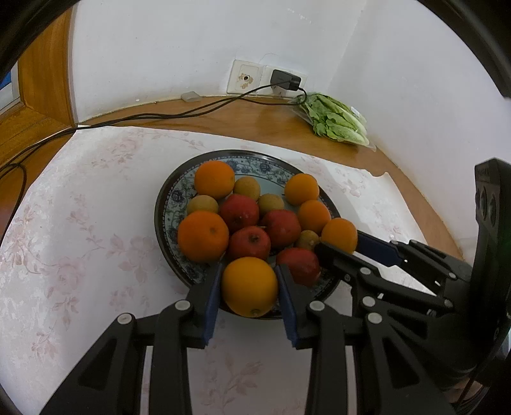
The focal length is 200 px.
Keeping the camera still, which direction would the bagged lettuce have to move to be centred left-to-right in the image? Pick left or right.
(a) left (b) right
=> (a) left
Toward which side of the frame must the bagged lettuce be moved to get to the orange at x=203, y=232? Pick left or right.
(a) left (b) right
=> (a) left
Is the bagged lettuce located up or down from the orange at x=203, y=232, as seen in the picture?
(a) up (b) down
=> (a) up
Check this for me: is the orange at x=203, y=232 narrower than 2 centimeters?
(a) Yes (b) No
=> (b) No
